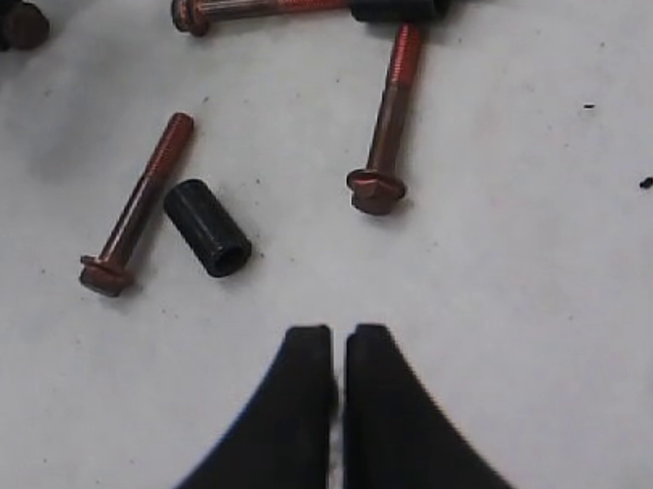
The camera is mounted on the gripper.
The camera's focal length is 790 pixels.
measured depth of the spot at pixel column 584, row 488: 22cm.
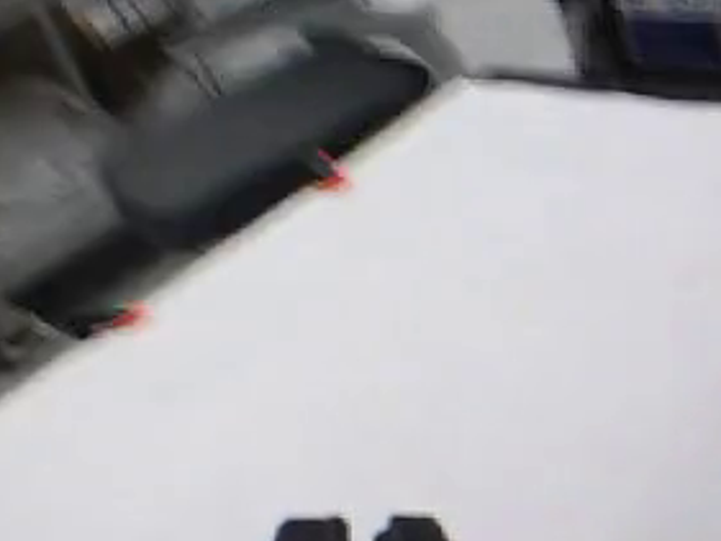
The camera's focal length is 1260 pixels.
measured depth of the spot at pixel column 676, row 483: 47cm.
